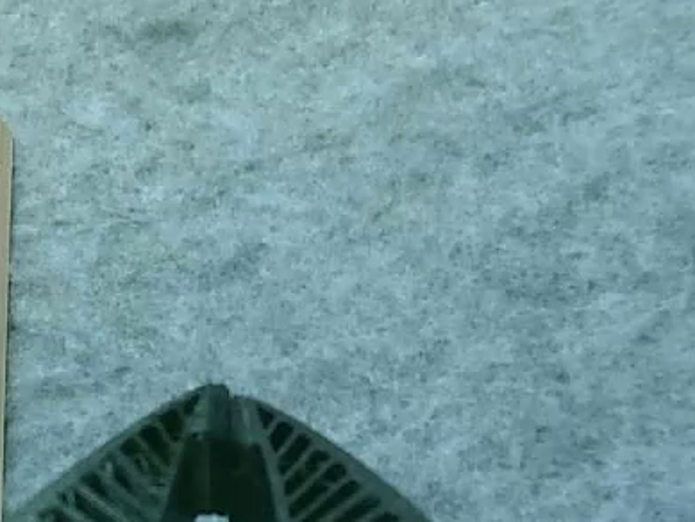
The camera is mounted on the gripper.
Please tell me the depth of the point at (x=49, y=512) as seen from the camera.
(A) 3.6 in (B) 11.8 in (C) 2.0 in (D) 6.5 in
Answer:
A
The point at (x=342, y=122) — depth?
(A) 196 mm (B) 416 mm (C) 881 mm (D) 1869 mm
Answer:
A
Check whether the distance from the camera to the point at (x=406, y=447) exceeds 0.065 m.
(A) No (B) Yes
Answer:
B
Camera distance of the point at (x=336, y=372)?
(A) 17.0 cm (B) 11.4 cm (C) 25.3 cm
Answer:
A
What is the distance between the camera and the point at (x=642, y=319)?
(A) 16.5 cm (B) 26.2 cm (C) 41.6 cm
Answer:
A
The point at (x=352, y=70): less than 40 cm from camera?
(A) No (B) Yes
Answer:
B
